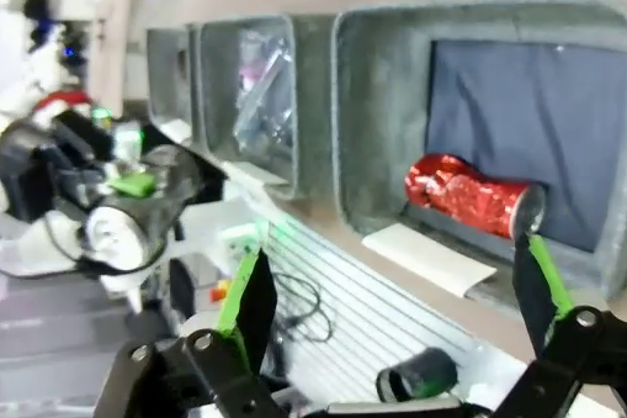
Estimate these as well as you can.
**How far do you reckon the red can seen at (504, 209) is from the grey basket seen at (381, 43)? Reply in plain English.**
As the crow flies, the red can seen at (504, 209) to the grey basket seen at (381, 43) is 208 millimetres.

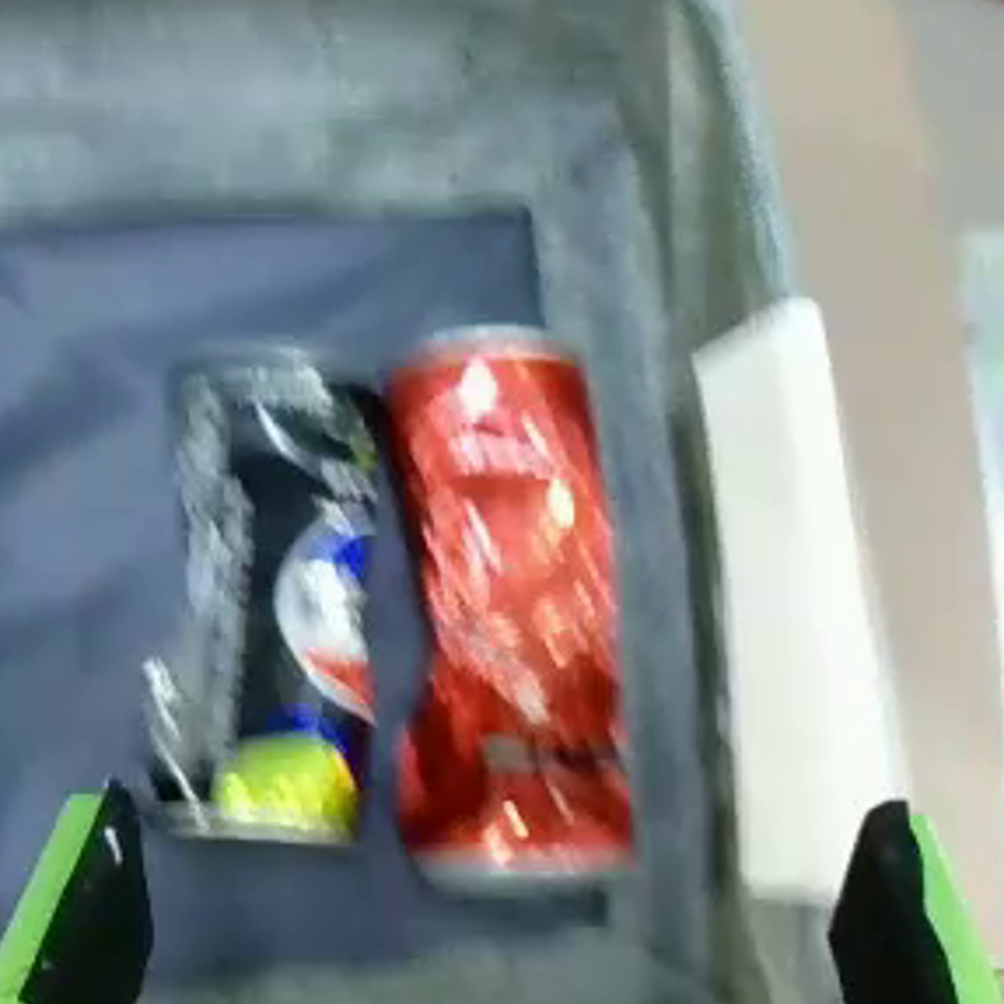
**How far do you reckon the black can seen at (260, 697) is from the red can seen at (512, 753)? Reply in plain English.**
As the crow flies, the black can seen at (260, 697) to the red can seen at (512, 753) is 57 millimetres.

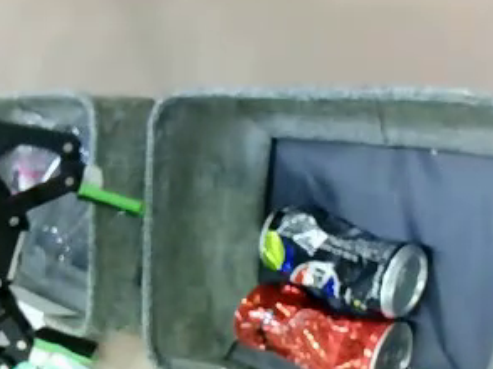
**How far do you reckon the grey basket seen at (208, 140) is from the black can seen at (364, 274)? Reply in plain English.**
As the crow flies, the grey basket seen at (208, 140) to the black can seen at (364, 274) is 171 millimetres.

